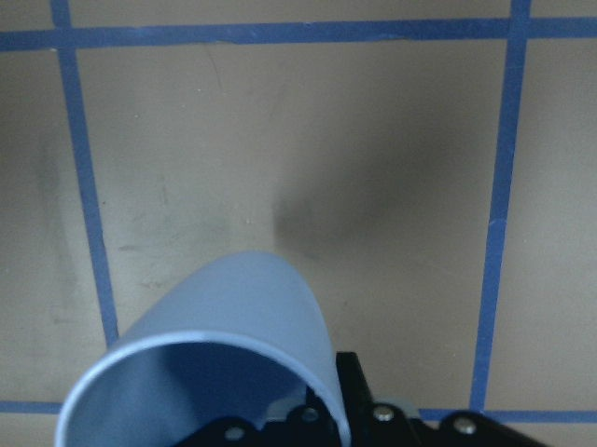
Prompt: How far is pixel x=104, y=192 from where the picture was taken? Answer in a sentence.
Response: Pixel x=104, y=192 lies at roughly 9.9 inches from the camera.

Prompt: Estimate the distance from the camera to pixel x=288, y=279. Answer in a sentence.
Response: In this image, the depth of pixel x=288, y=279 is roughly 7.3 inches.

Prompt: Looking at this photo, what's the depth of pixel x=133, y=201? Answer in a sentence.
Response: The range from the camera to pixel x=133, y=201 is 9.9 inches.

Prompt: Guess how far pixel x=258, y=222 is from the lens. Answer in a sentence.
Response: The camera is separated from pixel x=258, y=222 by 10.0 inches.

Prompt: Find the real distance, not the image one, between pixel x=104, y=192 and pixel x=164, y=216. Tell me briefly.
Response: Straight-line distance, pixel x=104, y=192 to pixel x=164, y=216: 1.4 inches.

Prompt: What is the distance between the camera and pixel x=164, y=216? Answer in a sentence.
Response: Seen from the camera, pixel x=164, y=216 lies at a depth of 10.0 inches.

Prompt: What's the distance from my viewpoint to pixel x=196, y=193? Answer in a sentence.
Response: The range from the camera to pixel x=196, y=193 is 9.8 inches.

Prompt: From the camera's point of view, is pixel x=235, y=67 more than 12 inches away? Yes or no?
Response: no

